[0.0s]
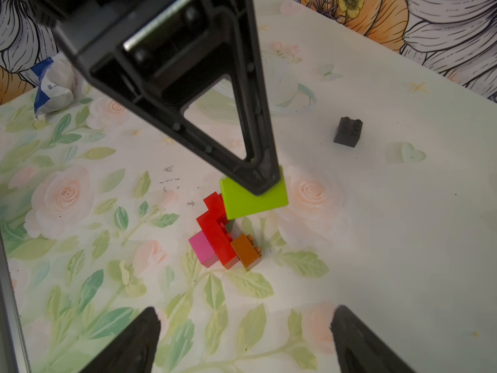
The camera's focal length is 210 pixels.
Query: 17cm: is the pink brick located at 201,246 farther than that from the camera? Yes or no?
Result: Yes
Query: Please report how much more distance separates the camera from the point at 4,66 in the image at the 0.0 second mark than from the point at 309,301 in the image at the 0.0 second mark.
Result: 19cm
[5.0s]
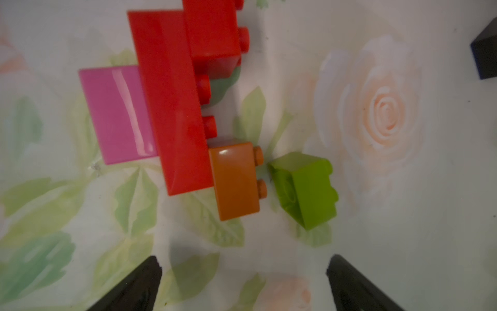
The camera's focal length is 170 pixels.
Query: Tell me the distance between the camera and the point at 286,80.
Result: 11cm
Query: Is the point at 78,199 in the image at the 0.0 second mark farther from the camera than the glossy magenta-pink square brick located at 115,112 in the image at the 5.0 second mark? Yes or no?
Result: Yes
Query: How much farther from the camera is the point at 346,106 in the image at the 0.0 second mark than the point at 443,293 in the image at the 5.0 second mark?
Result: 17cm
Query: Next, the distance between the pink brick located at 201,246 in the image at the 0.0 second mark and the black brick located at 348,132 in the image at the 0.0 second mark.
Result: 25cm
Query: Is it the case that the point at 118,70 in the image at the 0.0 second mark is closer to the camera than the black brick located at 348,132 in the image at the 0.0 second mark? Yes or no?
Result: Yes
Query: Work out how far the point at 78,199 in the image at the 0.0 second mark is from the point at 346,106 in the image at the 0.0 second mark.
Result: 44cm
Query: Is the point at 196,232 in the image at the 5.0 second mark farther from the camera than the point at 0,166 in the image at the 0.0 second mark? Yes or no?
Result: No
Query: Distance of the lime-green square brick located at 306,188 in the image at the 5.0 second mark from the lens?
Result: 9cm
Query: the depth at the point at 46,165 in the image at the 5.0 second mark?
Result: 9cm
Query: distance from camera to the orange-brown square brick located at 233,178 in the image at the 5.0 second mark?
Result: 8cm
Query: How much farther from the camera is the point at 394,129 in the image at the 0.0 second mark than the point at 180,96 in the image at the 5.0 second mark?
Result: 25cm
